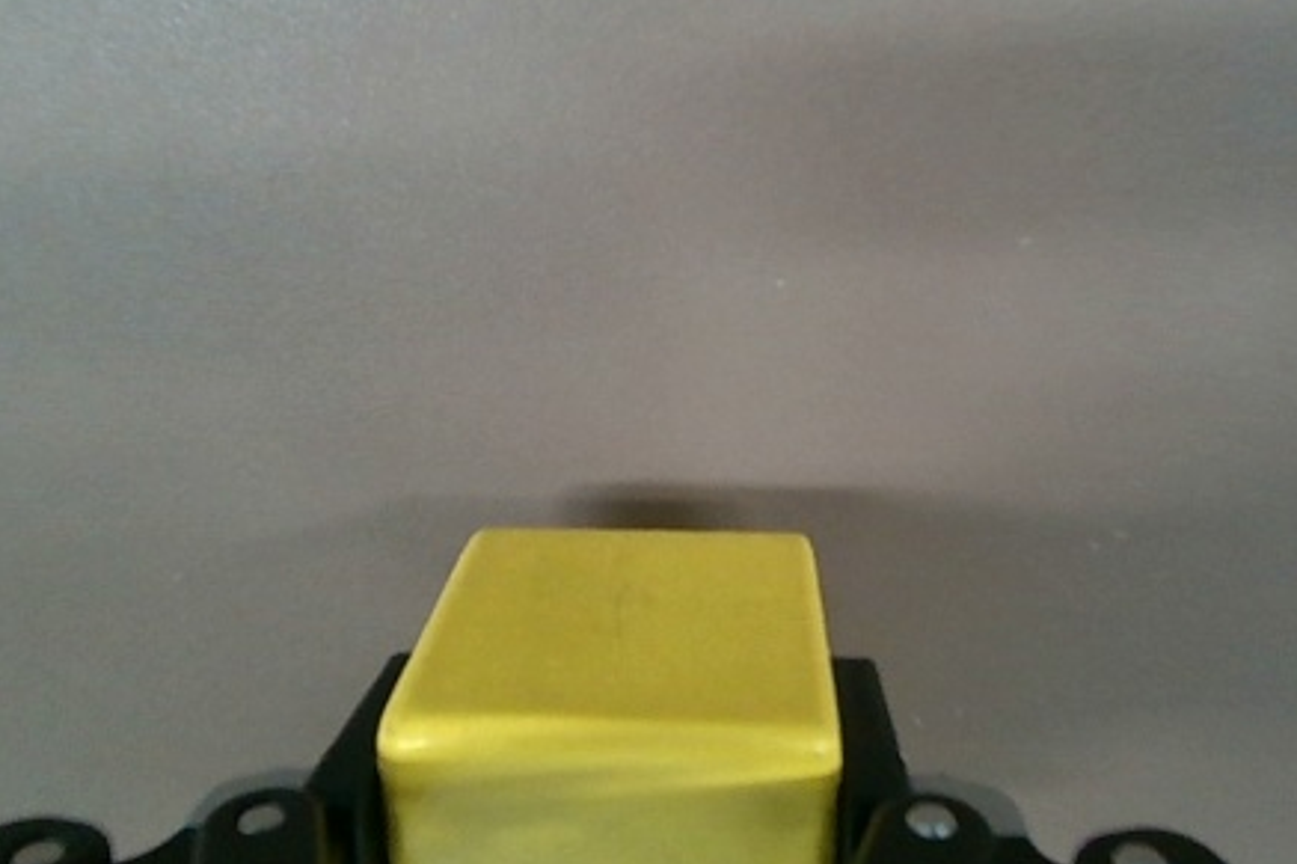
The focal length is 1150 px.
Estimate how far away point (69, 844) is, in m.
0.11
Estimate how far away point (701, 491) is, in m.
0.18
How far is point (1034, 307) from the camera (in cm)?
17.3
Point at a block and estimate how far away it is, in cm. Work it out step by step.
Location: (618, 731)
Edges: (381, 770), (841, 770)
Apparent size = 841 - 381 = 460 px
True size ~ 4.8 cm
Distance = focal length * true size / apparent size = 1150 * 4.8 / 460 = 12.0 cm
